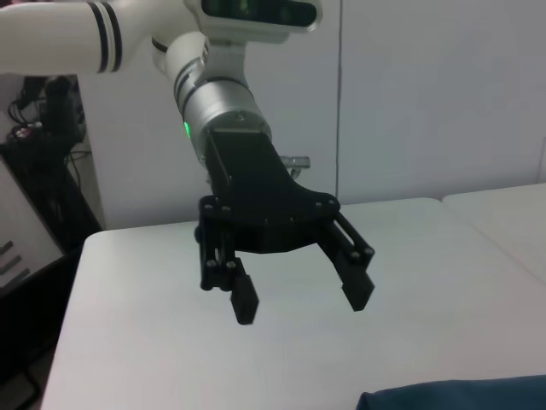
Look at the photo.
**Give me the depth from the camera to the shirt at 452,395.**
About 494 mm from the camera.

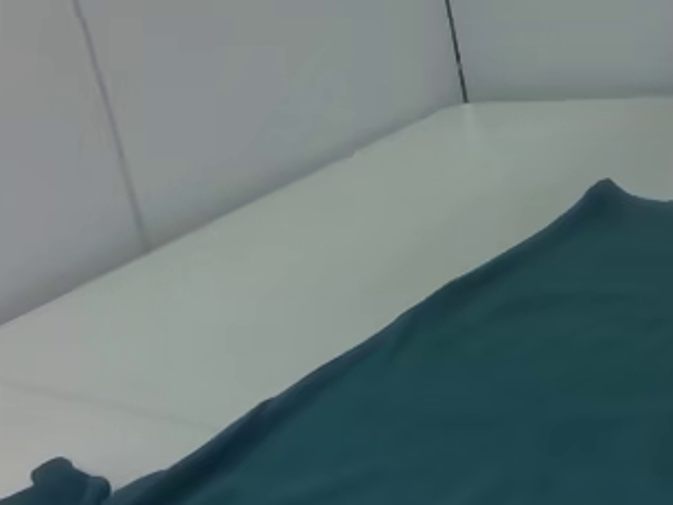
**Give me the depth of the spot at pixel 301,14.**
About 1160 mm from the camera.

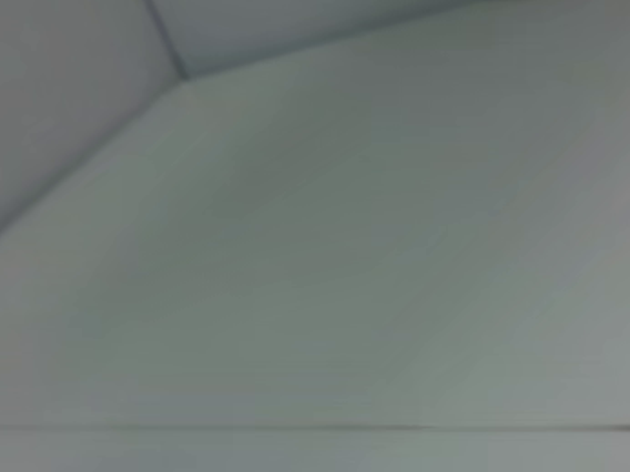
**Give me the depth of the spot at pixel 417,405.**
About 522 mm from the camera.

